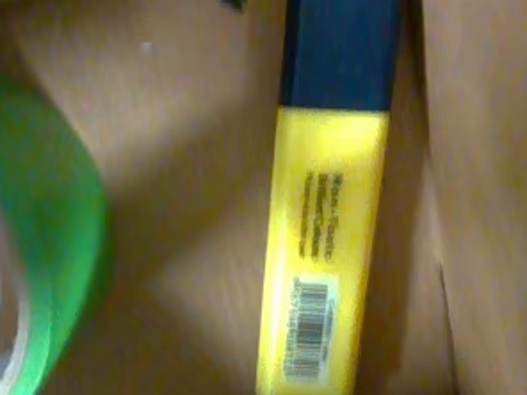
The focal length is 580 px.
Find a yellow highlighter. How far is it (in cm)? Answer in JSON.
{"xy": [344, 6], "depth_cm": 12.3}
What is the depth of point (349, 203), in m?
0.136
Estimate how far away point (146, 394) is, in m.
0.171
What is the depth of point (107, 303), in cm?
16.3
